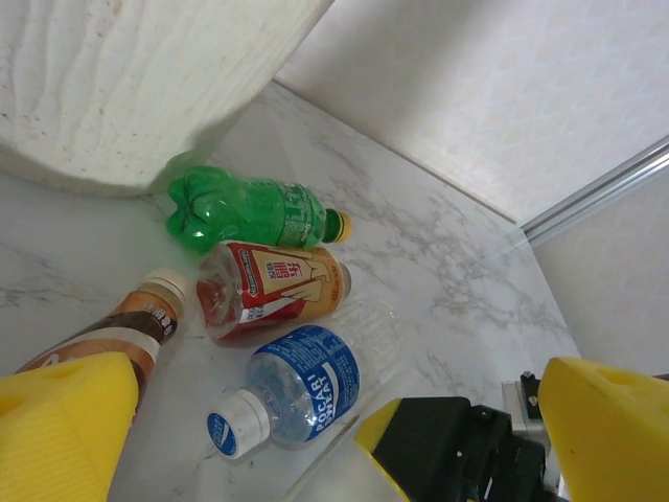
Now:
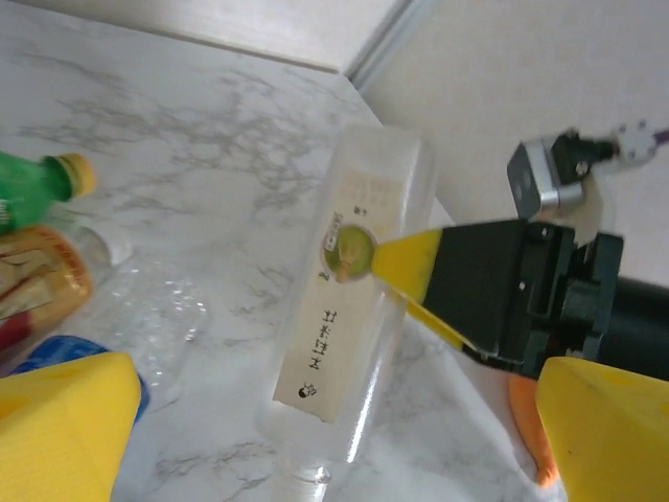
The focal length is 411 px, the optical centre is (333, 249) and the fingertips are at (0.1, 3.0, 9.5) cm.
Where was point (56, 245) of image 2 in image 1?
[333, 266]
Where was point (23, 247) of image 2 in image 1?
[317, 258]
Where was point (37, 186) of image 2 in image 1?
[322, 225]
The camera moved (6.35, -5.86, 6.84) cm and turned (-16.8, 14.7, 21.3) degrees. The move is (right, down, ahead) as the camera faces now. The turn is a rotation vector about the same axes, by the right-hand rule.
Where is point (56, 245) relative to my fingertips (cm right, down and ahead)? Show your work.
Same point in image 1: (333, 266)
Lens distortion: small
Without the rotation = (333, 266) rotated by (16.8, -14.7, -21.3) degrees = (209, 163)
Shift in x = 209 − 56 = 153 px
Pixels from centre = 209 − 333 = -124 px
Depth = (focal length × move right − pixels from centre × move ahead) / shift = (411 × 6.35 − (-124) × 6.84) / 153 = (2609.85 − (-848.16)) / 153 = 3458.01 / 153 = 22.6 cm
Right of the camera ≈ -15.4 cm
Down from the camera ≈ -0.2 cm
From the fingertips = (right, down, depth) − fingertips = (-15.4, -0.2, 22.6) − (0.1, 3.0, 9.5) = (-15.5, -3.2, 13.1) cm
Between the fingers? no
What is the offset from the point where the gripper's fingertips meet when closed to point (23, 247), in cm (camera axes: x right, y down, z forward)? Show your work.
Same point in image 1: (317, 258)
Lens distortion: small
Without the rotation = (317, 258) rotated by (16.8, -14.7, -21.3) degrees = (188, 161)
Shift in x = 188 − 23 = 165 px
Pixels from centre = 188 − 333 = -145 px
Depth = (focal length × move right − pixels from centre × move ahead) / shift = (411 × 6.35 − (-145) × 6.84) / 165 = (2609.85 − (-991.8)) / 165 = 3601.65 / 165 = 21.8 cm
Right of the camera ≈ -16.7 cm
Down from the camera ≈ -0.1 cm
From the fingertips = (right, down, depth) − fingertips = (-16.7, -0.1, 21.8) − (0.1, 3.0, 9.5) = (-16.8, -3.1, 12.3) cm
Between the fingers? no
